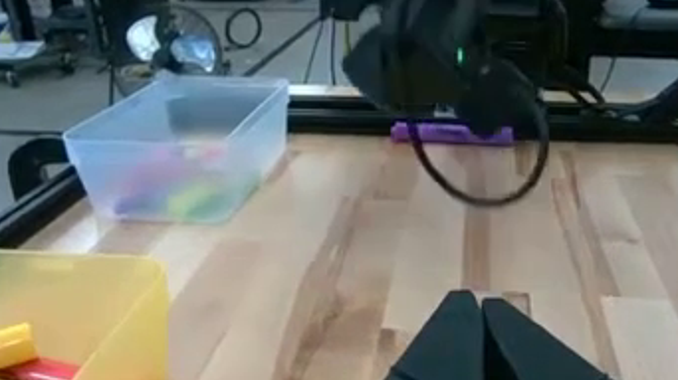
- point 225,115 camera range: 651 millimeters
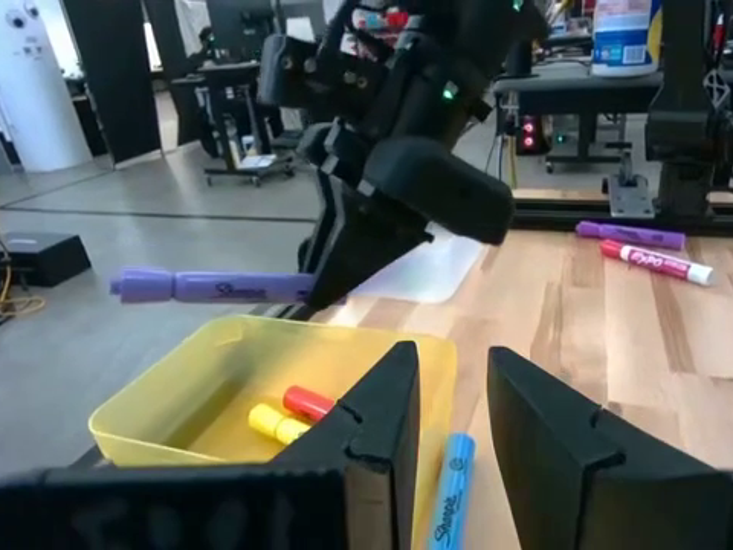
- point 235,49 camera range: 3887 millimeters
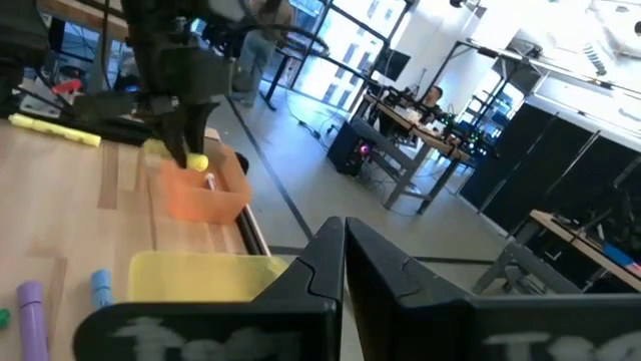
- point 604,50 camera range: 4175 millimeters
